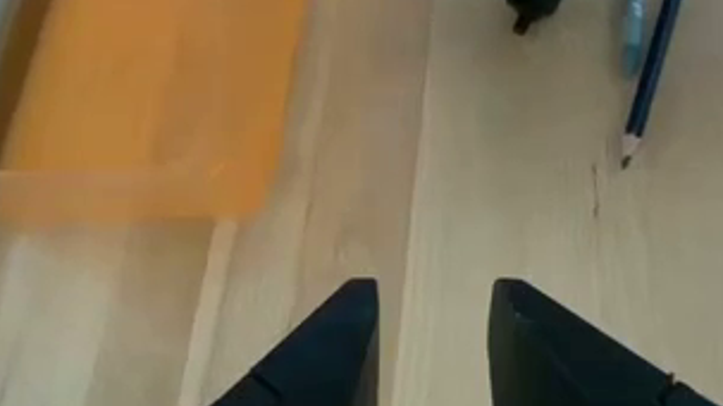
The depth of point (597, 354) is 8.0 cm.
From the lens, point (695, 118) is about 30.0 cm away.
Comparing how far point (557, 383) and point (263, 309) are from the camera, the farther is point (263, 309).
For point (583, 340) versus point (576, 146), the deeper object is point (576, 146).
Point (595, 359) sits 7.9 cm from the camera.
